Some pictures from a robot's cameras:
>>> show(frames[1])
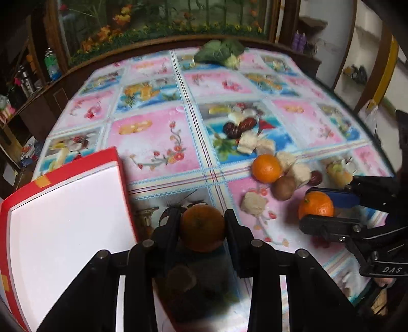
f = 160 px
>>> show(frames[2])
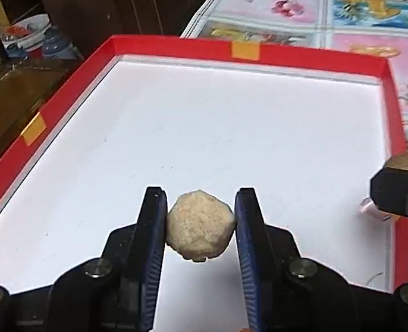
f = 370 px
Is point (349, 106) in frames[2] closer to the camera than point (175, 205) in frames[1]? no
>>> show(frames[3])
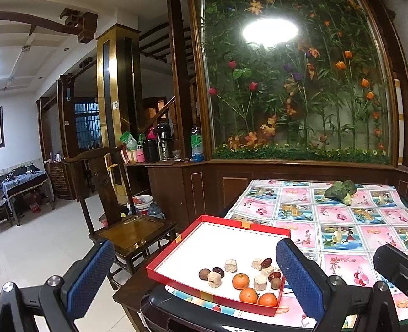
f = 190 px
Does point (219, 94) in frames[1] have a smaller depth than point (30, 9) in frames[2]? yes
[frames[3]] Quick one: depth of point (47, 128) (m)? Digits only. 3.503
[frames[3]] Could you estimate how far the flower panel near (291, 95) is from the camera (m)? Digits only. 1.419
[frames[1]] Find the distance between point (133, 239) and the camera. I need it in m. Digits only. 0.123
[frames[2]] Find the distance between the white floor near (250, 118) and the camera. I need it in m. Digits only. 0.276
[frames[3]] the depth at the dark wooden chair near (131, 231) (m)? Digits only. 1.065
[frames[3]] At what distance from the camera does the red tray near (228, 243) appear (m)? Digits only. 0.451
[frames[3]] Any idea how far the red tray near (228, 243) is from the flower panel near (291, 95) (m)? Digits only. 1.410
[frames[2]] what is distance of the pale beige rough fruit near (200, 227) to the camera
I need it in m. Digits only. 0.121
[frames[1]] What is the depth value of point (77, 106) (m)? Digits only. 0.254
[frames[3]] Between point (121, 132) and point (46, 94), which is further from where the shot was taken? point (46, 94)
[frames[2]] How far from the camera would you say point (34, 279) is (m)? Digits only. 0.199
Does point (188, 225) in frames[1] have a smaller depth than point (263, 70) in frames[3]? yes
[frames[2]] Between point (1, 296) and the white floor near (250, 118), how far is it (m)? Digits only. 0.231
